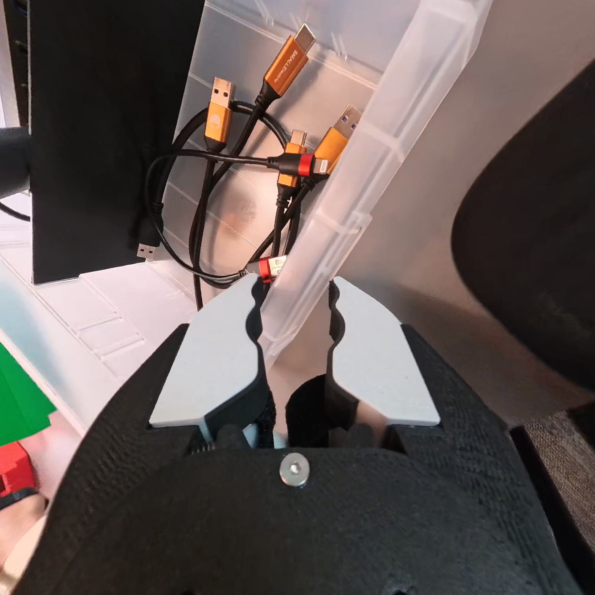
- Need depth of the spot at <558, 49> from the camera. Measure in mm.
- 93 mm
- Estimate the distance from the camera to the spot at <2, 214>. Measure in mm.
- 193 mm
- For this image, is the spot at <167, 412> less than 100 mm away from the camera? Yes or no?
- Yes
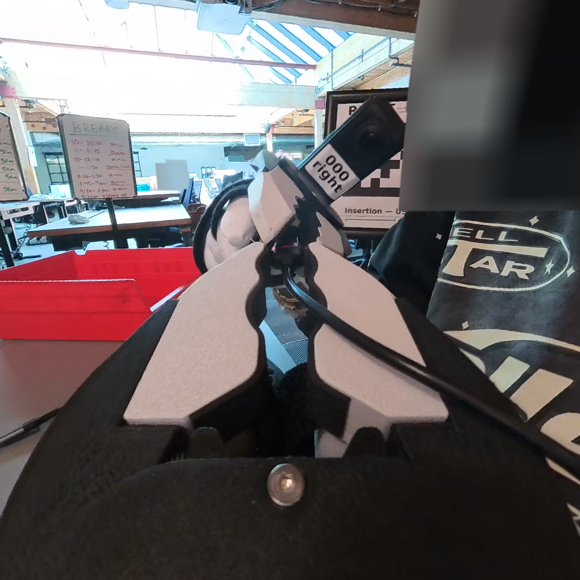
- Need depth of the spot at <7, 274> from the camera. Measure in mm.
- 532 mm
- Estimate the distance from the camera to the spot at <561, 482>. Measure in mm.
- 200 mm
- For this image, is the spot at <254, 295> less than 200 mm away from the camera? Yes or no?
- Yes
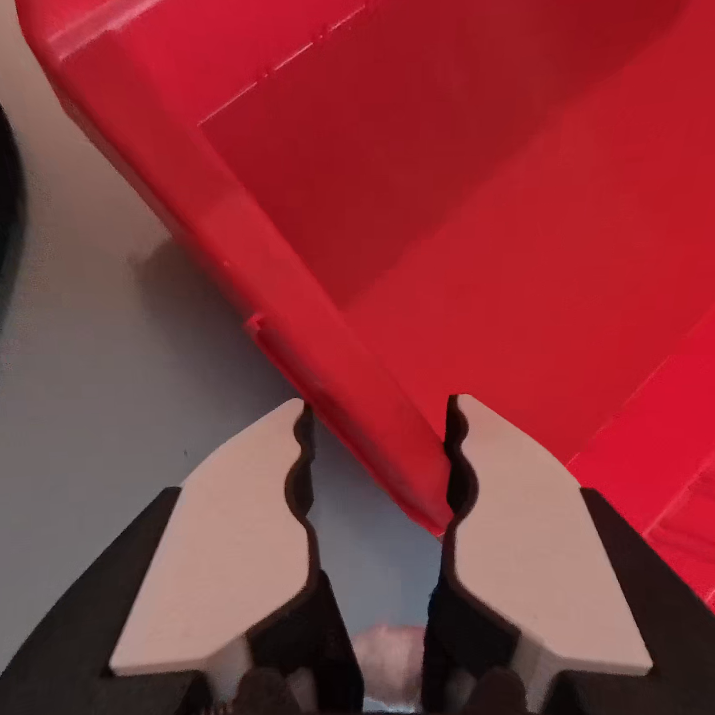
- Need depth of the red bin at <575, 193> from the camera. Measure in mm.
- 200 mm
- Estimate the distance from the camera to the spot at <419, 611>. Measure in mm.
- 175 mm
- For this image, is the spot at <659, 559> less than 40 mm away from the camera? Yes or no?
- No
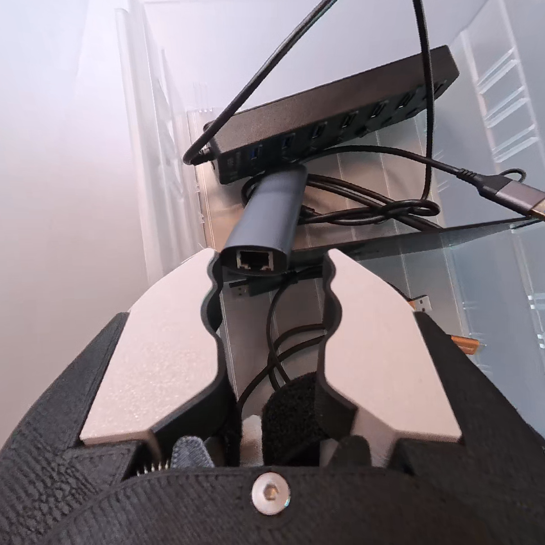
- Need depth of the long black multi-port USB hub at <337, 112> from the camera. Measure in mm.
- 195 mm
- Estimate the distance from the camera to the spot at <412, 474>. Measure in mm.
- 55 mm
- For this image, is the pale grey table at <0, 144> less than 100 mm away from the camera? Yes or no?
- No
